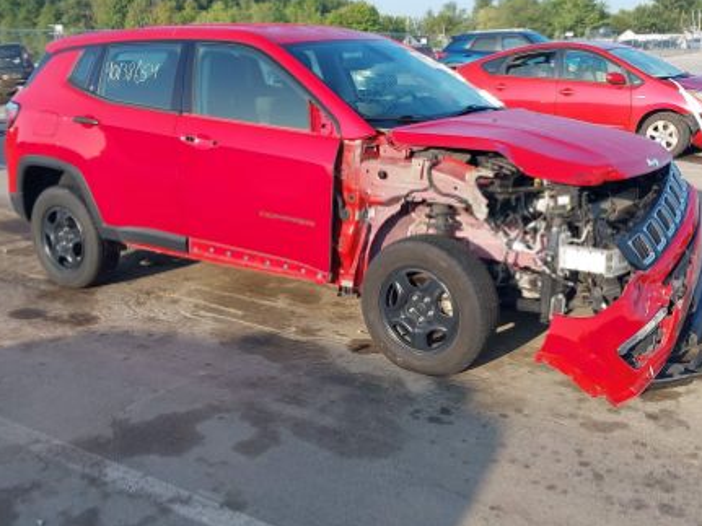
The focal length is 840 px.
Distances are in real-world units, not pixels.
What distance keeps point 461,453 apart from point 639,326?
1.08 meters

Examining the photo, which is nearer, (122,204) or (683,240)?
(683,240)

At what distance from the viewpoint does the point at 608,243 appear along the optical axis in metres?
4.19

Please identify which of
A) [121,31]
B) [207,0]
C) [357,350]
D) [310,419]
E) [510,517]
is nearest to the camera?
[510,517]

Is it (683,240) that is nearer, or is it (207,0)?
(683,240)

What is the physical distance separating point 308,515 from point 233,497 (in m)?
0.35

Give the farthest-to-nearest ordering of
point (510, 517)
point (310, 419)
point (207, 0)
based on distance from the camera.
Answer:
point (207, 0) > point (310, 419) > point (510, 517)

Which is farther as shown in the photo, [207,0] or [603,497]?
[207,0]

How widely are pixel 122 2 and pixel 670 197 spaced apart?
72.1 meters

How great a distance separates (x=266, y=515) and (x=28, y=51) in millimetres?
31134

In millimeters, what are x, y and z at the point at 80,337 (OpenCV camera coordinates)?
(-1712, 471, 5434)

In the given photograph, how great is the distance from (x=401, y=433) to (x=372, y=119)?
187 centimetres

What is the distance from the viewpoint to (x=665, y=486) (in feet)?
11.6

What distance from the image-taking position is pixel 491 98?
5776 millimetres

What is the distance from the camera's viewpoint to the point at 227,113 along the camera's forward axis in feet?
17.3

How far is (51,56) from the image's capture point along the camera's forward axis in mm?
6384

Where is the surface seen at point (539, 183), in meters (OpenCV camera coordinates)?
(1.00, -0.42, 4.40)

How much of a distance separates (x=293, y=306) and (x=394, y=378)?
4.69 ft

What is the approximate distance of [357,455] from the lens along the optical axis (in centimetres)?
385

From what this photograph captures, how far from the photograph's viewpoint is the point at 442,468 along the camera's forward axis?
12.2 feet

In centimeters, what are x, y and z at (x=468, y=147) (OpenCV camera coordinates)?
(61, -60, 432)

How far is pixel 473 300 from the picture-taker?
4272 millimetres

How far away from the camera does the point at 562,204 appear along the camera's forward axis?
4201mm
